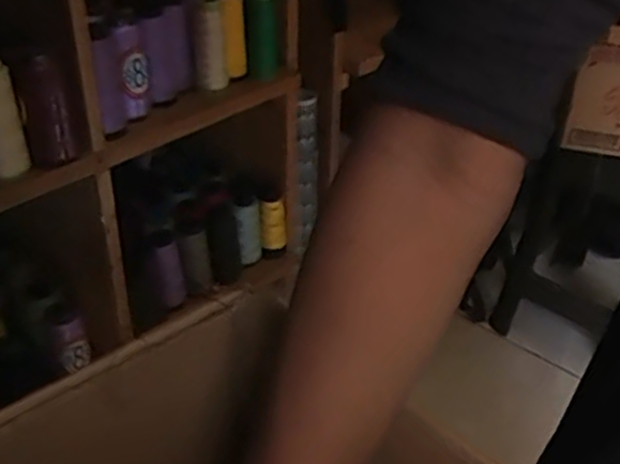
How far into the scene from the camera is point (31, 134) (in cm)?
70.3

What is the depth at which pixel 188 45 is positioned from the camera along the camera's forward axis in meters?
0.87

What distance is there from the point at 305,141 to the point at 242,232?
0.17 metres

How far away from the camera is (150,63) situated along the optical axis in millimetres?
822

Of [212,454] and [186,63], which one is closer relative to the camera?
[212,454]

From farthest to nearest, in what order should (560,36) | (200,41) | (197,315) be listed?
(200,41), (197,315), (560,36)

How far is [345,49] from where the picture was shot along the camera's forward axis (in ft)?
3.47

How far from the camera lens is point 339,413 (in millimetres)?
308

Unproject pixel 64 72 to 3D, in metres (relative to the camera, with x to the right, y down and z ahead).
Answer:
(-0.240, -0.157, 0.708)

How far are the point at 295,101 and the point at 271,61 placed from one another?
0.10 m

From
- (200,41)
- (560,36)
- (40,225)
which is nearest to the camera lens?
(560,36)

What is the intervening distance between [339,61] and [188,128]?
1.023 feet

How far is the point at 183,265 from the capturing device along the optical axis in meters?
1.01

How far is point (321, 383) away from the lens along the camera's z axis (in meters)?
0.31

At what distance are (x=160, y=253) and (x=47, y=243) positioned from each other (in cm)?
18.7

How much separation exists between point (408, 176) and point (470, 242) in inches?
1.57

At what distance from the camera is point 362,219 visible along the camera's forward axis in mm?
293

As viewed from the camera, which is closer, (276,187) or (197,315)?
(197,315)

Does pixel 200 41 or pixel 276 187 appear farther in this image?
pixel 276 187

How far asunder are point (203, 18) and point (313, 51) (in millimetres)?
224

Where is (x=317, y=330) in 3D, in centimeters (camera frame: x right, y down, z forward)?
(0.3, 4.2, 30.3)

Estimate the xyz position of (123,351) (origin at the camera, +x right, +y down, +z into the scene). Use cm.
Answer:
(-9.3, 6.0, 36.7)

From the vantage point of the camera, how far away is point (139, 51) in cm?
80.1
